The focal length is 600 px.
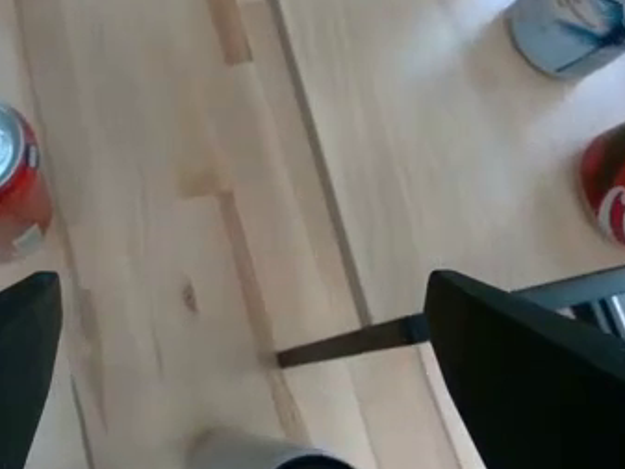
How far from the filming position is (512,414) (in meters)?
0.091

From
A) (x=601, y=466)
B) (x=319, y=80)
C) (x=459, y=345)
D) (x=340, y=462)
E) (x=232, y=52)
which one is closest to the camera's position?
(x=601, y=466)

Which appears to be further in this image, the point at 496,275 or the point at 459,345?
the point at 496,275

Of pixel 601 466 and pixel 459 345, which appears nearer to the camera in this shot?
pixel 601 466

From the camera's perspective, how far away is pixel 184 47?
43.5 cm

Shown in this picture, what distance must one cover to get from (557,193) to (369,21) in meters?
0.126

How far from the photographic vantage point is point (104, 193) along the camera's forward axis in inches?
15.29

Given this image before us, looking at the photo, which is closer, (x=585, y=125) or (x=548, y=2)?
(x=548, y=2)

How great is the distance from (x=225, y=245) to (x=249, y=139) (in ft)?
0.268

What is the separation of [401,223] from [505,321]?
0.198 metres

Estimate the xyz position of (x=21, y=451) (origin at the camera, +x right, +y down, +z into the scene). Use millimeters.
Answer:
(-43, 32, 85)

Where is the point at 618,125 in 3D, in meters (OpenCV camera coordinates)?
(0.144, -0.053, 0.315)

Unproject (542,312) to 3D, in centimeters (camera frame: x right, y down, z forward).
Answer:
(3.2, 1.1, 9.5)

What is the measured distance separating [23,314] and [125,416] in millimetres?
306

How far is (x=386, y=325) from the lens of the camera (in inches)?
10.17

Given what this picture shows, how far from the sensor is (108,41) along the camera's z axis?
41.5 centimetres

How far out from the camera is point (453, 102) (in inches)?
12.46

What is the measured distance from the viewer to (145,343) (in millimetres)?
375

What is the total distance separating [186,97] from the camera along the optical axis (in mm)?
425

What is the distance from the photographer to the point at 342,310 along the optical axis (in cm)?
42.7

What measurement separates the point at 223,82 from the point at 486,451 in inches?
14.98

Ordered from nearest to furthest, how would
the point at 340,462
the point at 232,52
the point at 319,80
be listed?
1. the point at 340,462
2. the point at 319,80
3. the point at 232,52

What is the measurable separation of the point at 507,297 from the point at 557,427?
2.2 cm
